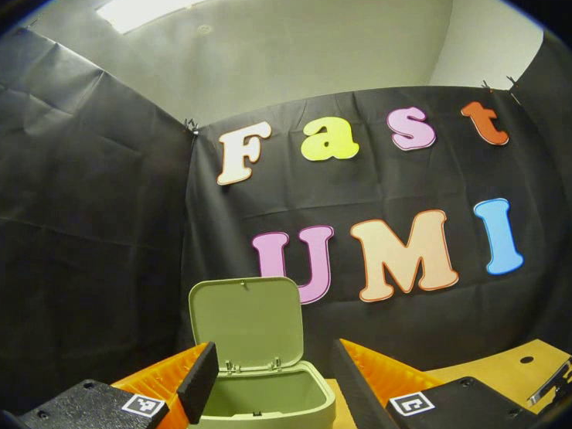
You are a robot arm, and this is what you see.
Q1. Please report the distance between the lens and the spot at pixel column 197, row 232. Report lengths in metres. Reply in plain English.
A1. The z-distance from the camera to the spot at pixel column 197, row 232 is 1.02 m.

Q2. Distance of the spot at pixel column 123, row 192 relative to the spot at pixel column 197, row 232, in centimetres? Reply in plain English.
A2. As the crow flies, the spot at pixel column 197, row 232 to the spot at pixel column 123, row 192 is 41 cm.

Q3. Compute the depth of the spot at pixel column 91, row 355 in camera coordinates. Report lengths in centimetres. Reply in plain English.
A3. The camera sees the spot at pixel column 91, row 355 at a depth of 40 cm.

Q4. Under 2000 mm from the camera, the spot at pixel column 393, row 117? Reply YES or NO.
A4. YES

